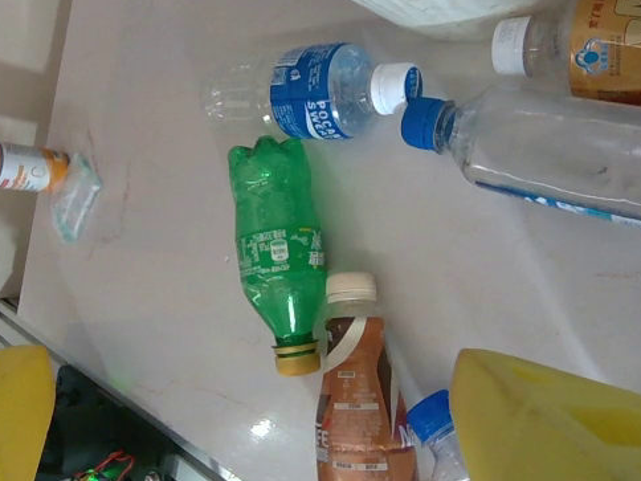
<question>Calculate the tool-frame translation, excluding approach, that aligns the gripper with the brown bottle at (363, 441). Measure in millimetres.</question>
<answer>Right: 63 millimetres / down: 183 millimetres.</answer>
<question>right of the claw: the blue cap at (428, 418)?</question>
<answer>Yes.</answer>
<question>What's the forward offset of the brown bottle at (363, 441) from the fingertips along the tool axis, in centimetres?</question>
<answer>About 12.4 centimetres.</answer>
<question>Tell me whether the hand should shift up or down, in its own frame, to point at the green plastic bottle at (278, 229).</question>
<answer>Down.</answer>
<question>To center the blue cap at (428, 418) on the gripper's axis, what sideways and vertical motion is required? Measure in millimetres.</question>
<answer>Right: 97 millimetres / down: 167 millimetres.</answer>
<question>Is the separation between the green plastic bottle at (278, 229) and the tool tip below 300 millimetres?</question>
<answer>Yes.</answer>
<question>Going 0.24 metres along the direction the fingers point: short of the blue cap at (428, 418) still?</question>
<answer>No.</answer>
